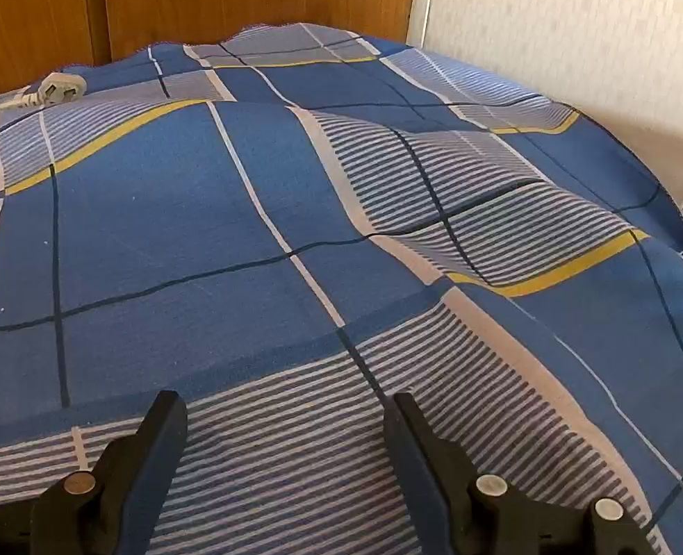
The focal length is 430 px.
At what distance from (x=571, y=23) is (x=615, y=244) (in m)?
0.282

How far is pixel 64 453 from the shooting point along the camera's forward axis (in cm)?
9.5

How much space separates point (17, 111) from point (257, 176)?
0.539ft

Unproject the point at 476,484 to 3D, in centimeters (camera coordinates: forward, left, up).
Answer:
(7.6, -2.8, -4.1)

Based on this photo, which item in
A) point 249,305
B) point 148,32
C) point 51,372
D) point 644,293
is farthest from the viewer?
point 148,32

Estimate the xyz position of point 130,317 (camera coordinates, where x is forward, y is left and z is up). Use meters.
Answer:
(0.135, 0.073, -0.014)

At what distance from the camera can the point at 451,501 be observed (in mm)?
72

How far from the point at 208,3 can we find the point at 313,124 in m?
0.296

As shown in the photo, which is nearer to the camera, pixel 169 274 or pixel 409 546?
pixel 409 546

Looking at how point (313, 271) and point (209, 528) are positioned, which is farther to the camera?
point (313, 271)

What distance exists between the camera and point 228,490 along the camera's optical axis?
0.099 m

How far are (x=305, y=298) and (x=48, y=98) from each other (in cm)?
25.3

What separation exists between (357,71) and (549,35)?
8.20 inches

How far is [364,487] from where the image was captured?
0.347 ft

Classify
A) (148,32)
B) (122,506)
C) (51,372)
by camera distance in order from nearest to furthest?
(122,506)
(51,372)
(148,32)

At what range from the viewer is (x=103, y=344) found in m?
0.125

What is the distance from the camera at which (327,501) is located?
0.102 meters

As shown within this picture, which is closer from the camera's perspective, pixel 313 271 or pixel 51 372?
pixel 51 372

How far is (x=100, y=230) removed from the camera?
0.542ft

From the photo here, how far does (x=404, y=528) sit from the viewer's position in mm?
98

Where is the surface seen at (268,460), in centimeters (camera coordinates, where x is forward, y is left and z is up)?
(10.8, 1.9, -5.0)

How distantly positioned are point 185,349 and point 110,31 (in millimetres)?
377

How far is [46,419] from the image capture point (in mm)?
101
